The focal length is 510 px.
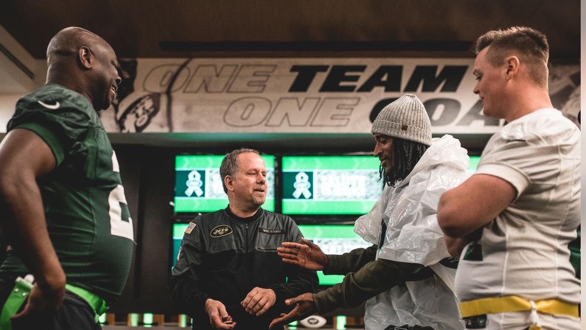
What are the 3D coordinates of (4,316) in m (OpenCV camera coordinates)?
(-0.61, 0.32, 1.05)

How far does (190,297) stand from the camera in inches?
86.9

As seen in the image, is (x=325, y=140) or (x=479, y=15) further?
(x=325, y=140)

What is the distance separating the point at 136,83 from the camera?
4727 mm

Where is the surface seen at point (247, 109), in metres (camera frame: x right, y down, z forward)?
(-0.42, -0.51, 4.69)

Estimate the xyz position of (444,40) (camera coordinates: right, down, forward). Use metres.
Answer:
(1.31, -1.08, 4.51)

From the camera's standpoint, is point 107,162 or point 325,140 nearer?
point 107,162

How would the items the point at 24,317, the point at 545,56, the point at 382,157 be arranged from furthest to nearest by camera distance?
the point at 382,157, the point at 545,56, the point at 24,317

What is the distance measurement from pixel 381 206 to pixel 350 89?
279 centimetres

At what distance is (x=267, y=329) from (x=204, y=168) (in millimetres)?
2807

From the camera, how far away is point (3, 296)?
1057mm

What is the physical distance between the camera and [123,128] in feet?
15.2

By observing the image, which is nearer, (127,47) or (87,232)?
(87,232)

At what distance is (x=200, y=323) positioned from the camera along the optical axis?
2.28 meters

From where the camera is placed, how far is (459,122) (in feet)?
15.5

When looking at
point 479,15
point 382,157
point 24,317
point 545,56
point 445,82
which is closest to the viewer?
point 24,317

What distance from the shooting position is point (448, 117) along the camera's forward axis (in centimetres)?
473

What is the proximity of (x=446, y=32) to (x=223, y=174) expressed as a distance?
8.56 feet

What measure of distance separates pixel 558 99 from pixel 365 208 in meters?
2.00

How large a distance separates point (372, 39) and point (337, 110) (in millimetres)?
688

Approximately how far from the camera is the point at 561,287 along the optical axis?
1189 mm

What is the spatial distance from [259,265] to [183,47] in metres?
2.78

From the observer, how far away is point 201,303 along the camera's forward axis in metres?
2.18
